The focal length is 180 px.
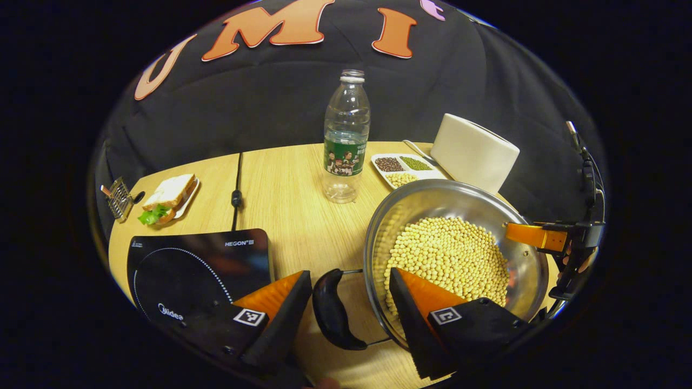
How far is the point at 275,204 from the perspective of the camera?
9.54 inches

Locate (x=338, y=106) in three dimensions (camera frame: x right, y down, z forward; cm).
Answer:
(-0.7, -11.0, 16.0)

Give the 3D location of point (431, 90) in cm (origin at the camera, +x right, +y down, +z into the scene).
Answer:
(31.6, -44.4, 45.5)

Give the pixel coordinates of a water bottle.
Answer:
[346,140]

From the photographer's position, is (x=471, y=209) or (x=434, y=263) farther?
(x=471, y=209)

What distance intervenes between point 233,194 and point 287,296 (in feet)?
0.677

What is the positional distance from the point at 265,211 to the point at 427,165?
1.179 feet

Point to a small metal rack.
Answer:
(119, 199)

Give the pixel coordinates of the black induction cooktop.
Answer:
(200,270)

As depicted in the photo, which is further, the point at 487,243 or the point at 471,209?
the point at 471,209

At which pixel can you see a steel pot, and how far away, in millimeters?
(448, 197), 211 millimeters

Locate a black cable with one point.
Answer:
(237, 192)

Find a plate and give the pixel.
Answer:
[187, 201]

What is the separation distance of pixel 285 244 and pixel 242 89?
0.470 meters

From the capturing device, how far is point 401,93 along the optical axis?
457 millimetres

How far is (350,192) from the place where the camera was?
24.3 centimetres

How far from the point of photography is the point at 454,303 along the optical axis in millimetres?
70

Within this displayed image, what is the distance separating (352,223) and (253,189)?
177mm

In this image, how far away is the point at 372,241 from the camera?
13.0 cm

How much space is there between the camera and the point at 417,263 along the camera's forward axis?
0.167m

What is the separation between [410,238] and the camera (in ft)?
0.643

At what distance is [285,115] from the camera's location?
429mm

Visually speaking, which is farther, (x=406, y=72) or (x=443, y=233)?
(x=406, y=72)
